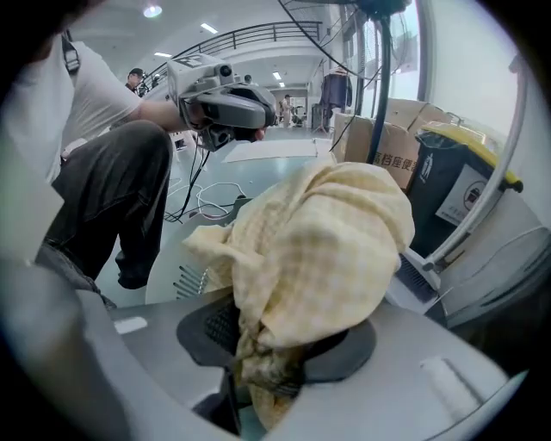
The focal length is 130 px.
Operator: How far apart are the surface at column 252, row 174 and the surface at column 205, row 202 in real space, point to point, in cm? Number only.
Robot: 47.6
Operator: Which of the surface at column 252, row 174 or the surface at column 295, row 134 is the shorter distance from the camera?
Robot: surface at column 252, row 174
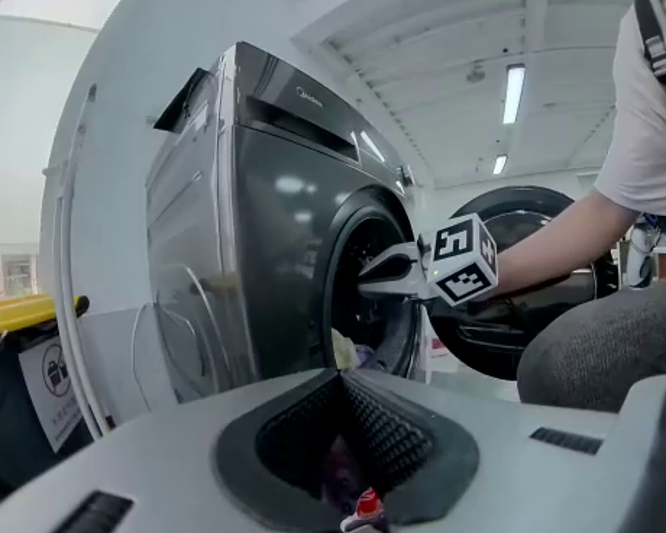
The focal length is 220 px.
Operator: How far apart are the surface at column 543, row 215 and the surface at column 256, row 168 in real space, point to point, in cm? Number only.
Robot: 53.8
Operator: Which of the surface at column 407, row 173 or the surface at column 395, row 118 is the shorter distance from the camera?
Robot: surface at column 407, row 173
